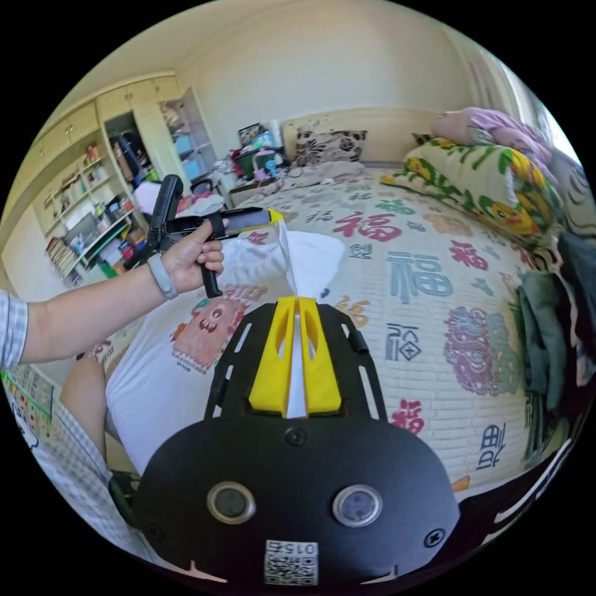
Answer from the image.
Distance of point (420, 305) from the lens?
about 27.8 centimeters
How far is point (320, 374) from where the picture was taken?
about 6.9 centimeters
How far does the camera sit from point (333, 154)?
about 113.6 centimeters
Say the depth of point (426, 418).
about 16.3 centimeters
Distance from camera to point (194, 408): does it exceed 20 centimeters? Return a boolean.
true
